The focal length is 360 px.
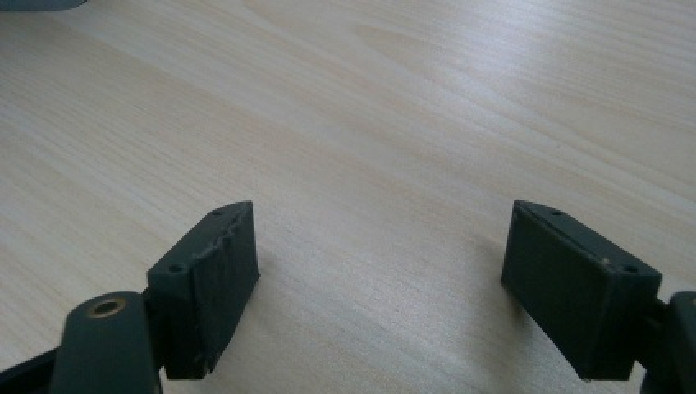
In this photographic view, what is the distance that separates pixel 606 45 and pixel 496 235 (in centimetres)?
11.4

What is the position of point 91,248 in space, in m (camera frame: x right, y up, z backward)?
(-0.081, -0.016, -0.112)

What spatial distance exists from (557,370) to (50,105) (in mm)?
199

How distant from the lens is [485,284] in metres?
0.106

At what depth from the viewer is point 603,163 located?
127 millimetres

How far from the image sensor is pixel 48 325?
0.330 feet

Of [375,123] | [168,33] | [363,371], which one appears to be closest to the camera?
[363,371]

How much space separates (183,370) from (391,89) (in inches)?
4.71

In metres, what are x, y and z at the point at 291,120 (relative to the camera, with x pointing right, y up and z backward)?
(-0.021, 0.029, -0.137)

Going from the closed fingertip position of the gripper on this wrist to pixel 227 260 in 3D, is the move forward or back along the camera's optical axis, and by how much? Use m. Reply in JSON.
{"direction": "back", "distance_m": 0.039}

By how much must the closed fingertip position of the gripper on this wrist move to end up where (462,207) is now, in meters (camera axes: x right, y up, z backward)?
(0.029, 0.003, -0.006)

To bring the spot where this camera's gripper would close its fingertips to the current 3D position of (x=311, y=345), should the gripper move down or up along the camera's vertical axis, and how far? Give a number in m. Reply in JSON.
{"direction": "down", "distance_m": 0.034}

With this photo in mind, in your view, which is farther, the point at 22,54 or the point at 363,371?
the point at 22,54

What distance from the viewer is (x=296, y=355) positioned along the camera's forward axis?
97 mm

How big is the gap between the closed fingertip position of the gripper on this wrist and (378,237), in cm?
0.7

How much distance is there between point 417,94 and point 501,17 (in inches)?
2.62

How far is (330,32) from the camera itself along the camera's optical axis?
0.533ft

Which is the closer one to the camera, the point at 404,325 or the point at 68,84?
the point at 404,325

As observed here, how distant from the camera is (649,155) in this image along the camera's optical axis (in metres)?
0.129

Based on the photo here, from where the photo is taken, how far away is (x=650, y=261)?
0.110 meters

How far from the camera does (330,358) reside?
0.096 metres

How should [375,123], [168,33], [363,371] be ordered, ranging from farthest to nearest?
[168,33] > [375,123] > [363,371]

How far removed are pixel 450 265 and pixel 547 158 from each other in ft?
0.186

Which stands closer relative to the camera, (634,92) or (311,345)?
(311,345)

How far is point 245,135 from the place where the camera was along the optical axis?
0.134 meters

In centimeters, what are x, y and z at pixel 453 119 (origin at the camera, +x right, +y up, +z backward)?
(4.1, 3.0, -13.7)

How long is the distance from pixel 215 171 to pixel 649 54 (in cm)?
18.8
